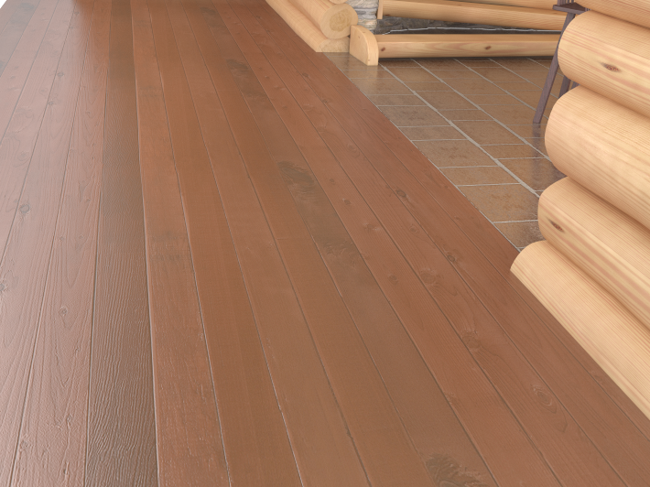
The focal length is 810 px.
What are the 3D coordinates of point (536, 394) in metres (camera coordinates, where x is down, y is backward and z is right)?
(0.53, -2.83, 0.74)

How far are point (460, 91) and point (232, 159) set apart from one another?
254 centimetres

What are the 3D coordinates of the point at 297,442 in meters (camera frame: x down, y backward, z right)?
(0.61, -2.55, -0.08)

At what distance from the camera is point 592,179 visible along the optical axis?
10.2ft

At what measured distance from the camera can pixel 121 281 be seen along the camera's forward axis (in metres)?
3.43

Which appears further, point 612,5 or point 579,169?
point 579,169

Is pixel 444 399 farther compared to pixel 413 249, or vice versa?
pixel 413 249

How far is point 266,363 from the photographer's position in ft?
9.61

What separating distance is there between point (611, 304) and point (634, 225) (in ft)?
1.04

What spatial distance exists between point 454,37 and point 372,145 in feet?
9.78

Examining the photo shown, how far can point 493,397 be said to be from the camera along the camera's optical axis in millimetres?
2797

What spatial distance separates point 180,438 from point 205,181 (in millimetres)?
2157

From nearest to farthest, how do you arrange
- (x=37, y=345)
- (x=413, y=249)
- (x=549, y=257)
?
1. (x=37, y=345)
2. (x=549, y=257)
3. (x=413, y=249)

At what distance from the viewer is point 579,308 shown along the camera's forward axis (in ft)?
10.5

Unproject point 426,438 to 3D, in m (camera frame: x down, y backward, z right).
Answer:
(0.62, -2.59, 0.32)

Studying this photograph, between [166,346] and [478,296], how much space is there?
1314 millimetres

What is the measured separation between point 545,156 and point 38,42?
15.4ft

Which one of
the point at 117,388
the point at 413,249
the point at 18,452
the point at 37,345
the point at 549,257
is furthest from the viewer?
the point at 413,249

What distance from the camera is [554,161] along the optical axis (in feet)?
11.3

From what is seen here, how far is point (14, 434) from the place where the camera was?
2.54 meters

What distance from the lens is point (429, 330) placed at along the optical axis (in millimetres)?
3183

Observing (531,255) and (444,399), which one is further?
(531,255)

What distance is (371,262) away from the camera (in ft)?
12.1
